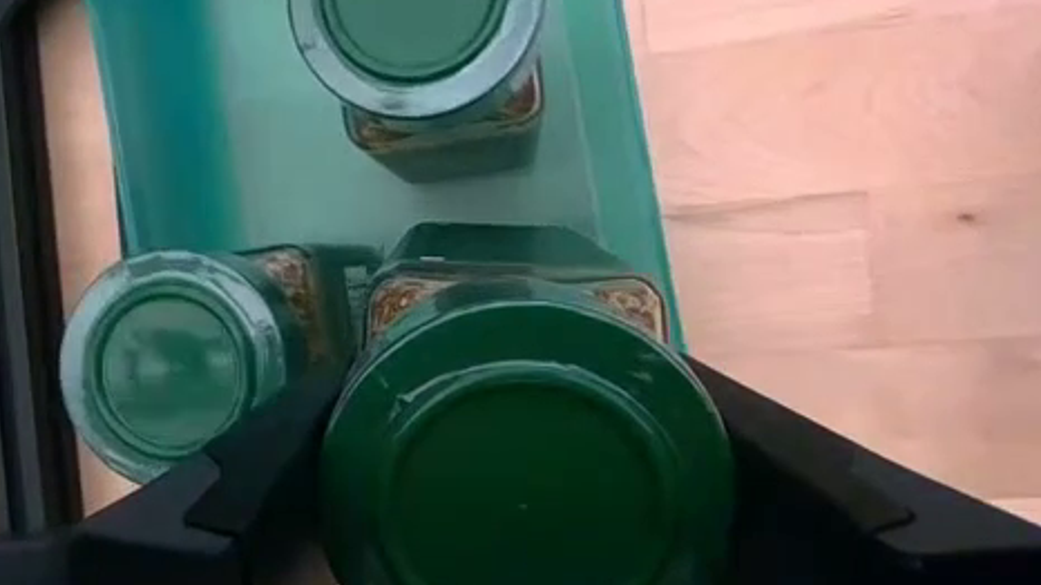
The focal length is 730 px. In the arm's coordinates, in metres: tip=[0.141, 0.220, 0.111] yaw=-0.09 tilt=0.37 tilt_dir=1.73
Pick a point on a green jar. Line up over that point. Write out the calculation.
Green jar: at (528, 476)
Where the gripper would land: (492, 396)
Error right in the picture ≈ 0.004 m
Error up in the picture ≈ -0.004 m
Picture right, in the arm's axes = (cos(yaw), sin(yaw)) = (cos(-0.09), sin(-0.09)) = (0.996, -0.090)
Picture up, in the arm's axes = (-sin(yaw), cos(yaw)) = (0.090, 0.996)
Move = error right × picture right + error up × picture up = 0.004 × (0.996, -0.090) + (-0.004) × (0.090, 0.996) = (0.004, -0.004) m
Target = tip + move = (0.141, 0.220) + (0.004, -0.004) = (0.145, 0.216) m
Length of the move = √(0.004² + (-0.004)²) = 0.006 m
Lined up before the move (within 0.02 m)? 0.006 < 0.02, so yes
